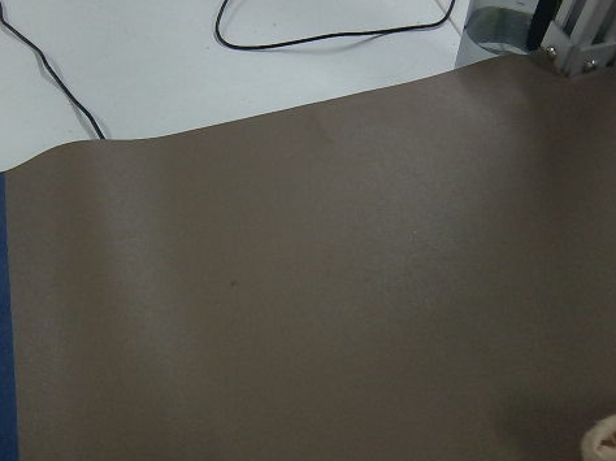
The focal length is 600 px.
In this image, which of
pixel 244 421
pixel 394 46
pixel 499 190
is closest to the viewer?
pixel 244 421

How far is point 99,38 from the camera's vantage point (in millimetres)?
594

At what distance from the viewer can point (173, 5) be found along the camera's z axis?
2.048 feet

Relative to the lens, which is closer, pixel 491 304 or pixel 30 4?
pixel 491 304

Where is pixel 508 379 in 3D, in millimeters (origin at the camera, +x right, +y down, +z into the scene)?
(97, 72, 295)

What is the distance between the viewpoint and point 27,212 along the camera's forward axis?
0.345 meters

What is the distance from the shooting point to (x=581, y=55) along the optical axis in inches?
15.55

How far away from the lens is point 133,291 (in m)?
0.317

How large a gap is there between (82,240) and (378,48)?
0.373 m

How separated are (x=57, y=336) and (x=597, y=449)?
263mm

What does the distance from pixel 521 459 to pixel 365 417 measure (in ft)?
0.234

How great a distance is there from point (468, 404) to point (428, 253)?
0.279ft

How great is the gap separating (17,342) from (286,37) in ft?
1.347

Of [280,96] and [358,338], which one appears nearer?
[358,338]

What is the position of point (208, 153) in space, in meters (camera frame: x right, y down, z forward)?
(-0.061, -0.047, 0.373)

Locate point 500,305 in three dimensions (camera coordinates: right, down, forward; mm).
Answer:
(100, 39, 318)

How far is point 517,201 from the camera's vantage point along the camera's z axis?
1.169 feet

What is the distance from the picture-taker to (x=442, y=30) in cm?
61.3

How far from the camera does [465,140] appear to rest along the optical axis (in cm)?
38.2

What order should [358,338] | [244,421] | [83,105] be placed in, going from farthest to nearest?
[83,105], [358,338], [244,421]

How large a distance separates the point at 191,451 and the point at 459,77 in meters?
0.292

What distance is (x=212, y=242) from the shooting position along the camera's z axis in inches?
13.23

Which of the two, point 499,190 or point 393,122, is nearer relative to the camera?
point 499,190
